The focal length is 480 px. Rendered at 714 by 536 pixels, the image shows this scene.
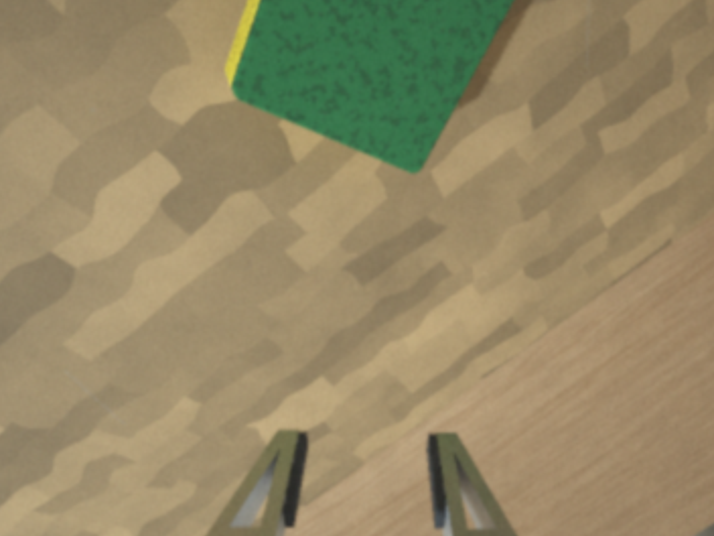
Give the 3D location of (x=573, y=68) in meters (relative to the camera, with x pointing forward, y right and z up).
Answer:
(0.212, 0.098, 0.089)

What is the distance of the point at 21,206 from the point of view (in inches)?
7.19

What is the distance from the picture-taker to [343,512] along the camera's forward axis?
161.3 centimetres

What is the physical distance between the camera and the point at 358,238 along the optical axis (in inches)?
9.05

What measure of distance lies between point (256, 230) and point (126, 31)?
8.3 cm

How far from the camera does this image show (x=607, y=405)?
1763 millimetres

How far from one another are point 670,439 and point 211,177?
264.2 cm

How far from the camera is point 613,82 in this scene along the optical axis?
222mm

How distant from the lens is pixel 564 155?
23.7 cm

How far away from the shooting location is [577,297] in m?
0.303

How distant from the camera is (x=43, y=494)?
10.34 inches

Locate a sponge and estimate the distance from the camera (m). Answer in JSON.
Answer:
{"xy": [382, 13], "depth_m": 0.152}

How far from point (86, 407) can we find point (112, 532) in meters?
0.110

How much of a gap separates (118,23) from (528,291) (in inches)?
9.30

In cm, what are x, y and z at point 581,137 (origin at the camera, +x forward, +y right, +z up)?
(23.4, 11.2, 6.5)
